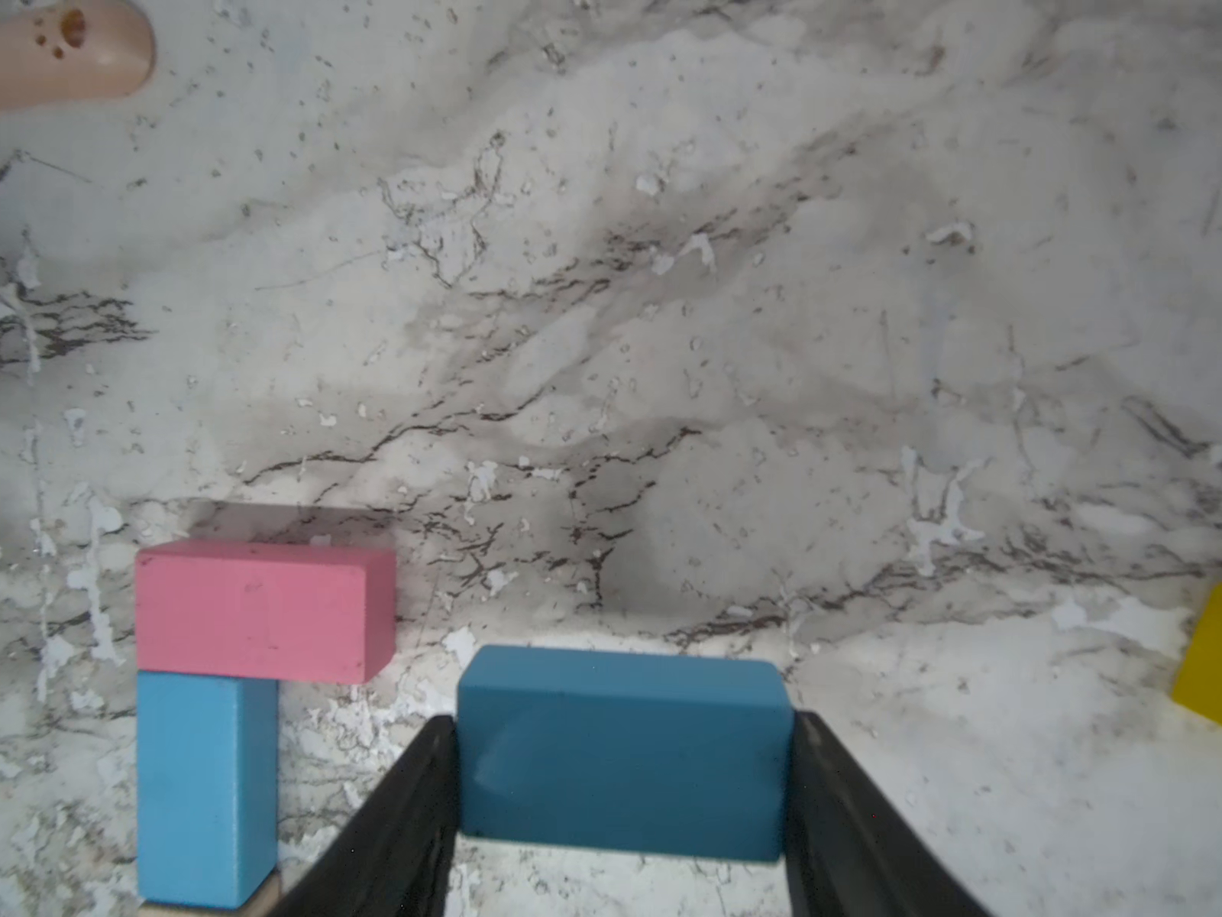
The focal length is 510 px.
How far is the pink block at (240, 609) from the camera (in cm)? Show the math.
Physical size ≈ 6.3 cm
Opposite edges: (136, 605), (396, 617)
Size in pixels = √((396 − 136)² + (617 − 605)²) = 260 px
Distance from the camera = focal length × physical size ÷ size in pixels = 510 × 6.3 ÷ 260 = 12.4 cm
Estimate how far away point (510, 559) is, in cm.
13.6
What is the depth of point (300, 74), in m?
0.134
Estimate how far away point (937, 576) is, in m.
0.131
